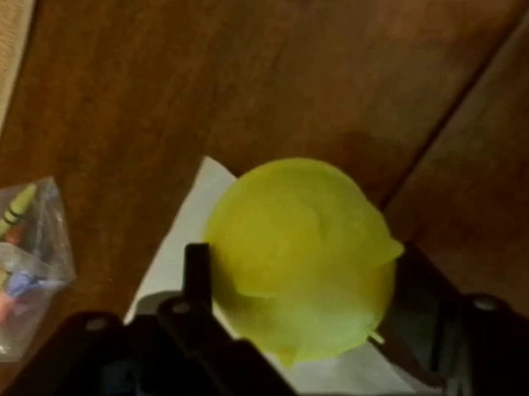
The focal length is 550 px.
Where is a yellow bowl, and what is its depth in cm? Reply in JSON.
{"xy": [299, 259], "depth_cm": 14.0}
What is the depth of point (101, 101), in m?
0.251
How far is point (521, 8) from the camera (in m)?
0.163
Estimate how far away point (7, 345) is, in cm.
28.8
